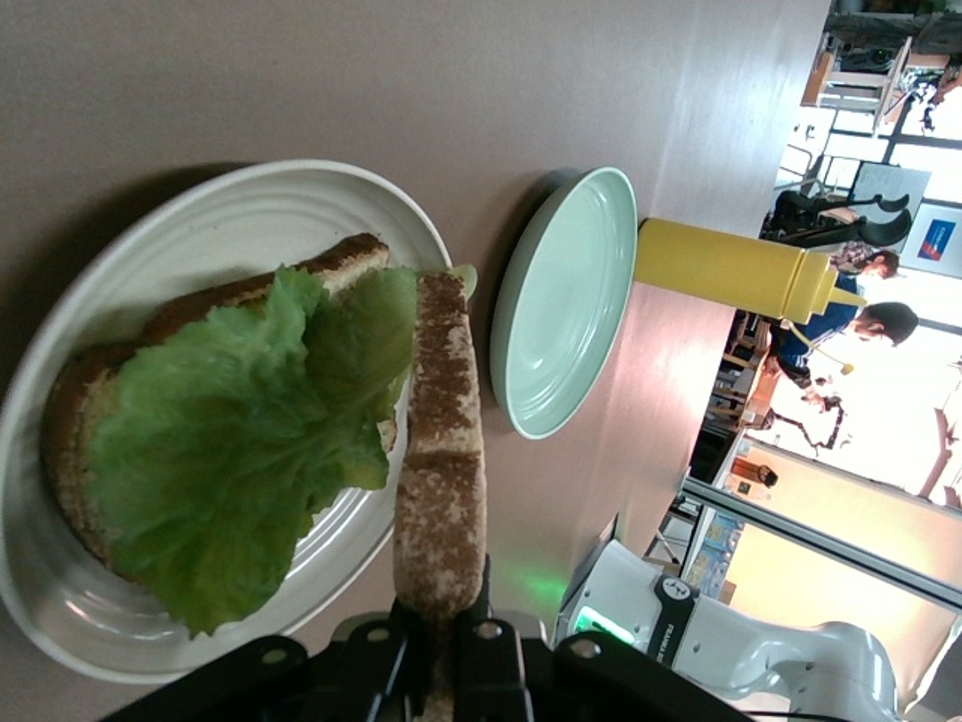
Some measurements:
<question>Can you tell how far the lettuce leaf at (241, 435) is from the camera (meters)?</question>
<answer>0.175 m.</answer>
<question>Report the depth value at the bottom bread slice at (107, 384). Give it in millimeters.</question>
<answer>159 mm.</answer>
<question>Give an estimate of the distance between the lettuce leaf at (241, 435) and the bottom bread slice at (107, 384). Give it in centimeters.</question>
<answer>3.8 cm.</answer>
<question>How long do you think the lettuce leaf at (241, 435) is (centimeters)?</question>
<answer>14.5 cm.</answer>
